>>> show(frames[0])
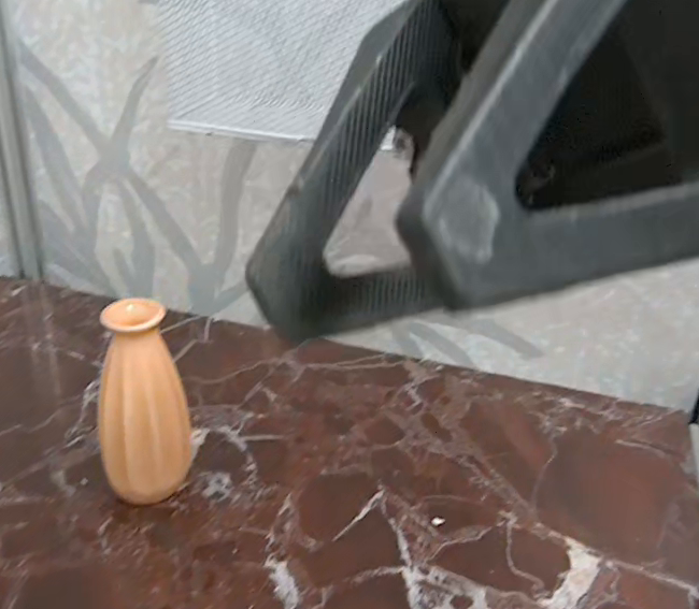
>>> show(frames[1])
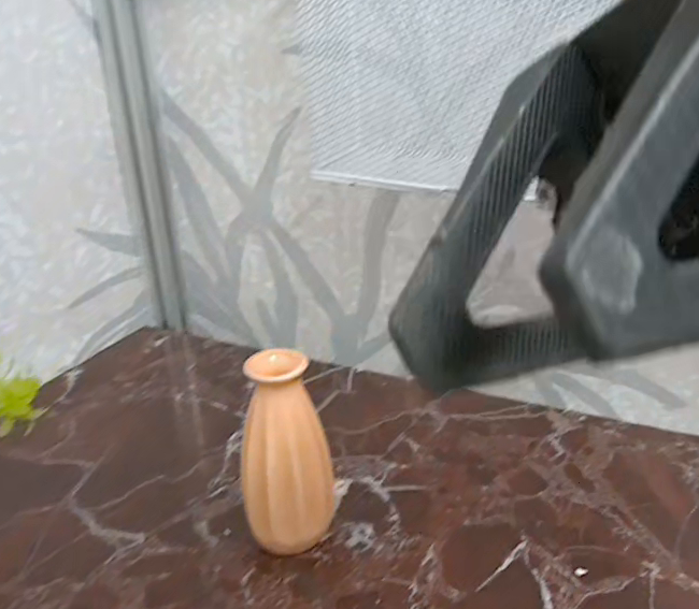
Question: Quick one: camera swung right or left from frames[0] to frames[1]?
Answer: left

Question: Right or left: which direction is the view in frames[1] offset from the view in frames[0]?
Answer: left

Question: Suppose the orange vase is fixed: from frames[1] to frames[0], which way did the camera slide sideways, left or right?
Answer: right

